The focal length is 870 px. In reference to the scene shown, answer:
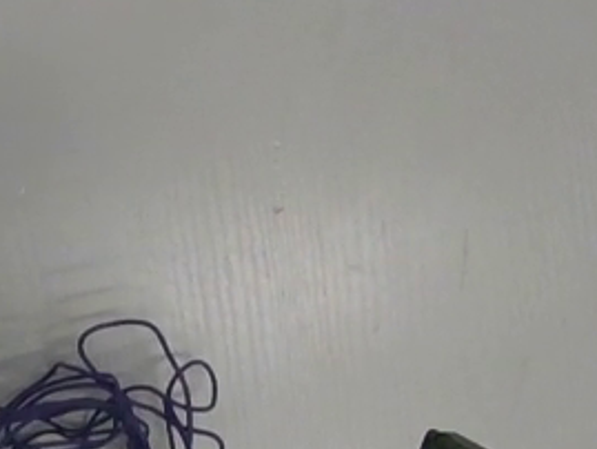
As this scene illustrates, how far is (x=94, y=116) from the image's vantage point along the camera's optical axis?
0.313 metres

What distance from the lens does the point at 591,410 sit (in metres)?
0.370

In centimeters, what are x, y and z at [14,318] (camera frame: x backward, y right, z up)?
(-30.2, -10.2, -3.3)

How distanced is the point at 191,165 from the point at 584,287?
0.167 meters

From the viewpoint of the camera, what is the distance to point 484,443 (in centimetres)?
35.6

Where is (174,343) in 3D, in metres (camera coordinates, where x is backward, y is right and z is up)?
(-0.319, -0.046, -0.044)

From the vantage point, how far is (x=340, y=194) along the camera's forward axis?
1.112 ft

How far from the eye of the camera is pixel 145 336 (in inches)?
12.44

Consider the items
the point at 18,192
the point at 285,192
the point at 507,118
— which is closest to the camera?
the point at 18,192

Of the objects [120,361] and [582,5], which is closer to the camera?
[120,361]

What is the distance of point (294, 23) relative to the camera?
335 millimetres

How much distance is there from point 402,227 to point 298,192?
0.143 ft

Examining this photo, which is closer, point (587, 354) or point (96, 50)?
point (96, 50)

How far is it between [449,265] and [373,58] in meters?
0.084

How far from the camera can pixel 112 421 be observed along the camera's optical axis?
31.0 centimetres

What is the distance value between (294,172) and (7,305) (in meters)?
0.116

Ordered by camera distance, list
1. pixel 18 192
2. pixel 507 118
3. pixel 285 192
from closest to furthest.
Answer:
pixel 18 192
pixel 285 192
pixel 507 118

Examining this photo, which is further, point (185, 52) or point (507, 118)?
point (507, 118)

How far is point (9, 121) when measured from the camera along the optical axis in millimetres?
304

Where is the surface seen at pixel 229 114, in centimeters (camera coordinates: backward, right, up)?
(-32.7, -2.6, 4.0)

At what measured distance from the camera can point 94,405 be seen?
1.008 ft

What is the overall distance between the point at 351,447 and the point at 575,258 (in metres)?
0.118

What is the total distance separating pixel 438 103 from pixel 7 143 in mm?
162
